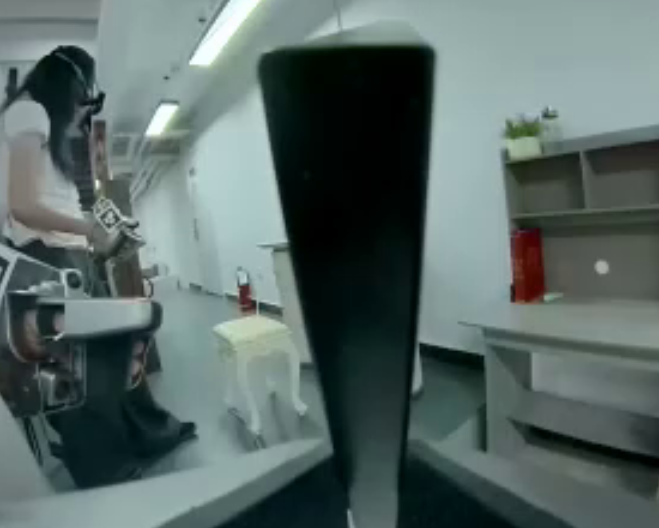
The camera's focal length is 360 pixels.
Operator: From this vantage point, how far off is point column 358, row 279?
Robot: 6.1 centimetres
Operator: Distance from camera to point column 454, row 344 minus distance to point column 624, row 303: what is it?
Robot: 75.5 centimetres
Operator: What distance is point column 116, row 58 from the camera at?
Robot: 264.0 centimetres
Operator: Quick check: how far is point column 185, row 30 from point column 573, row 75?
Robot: 276.4 centimetres
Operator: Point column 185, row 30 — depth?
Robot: 249.6 centimetres
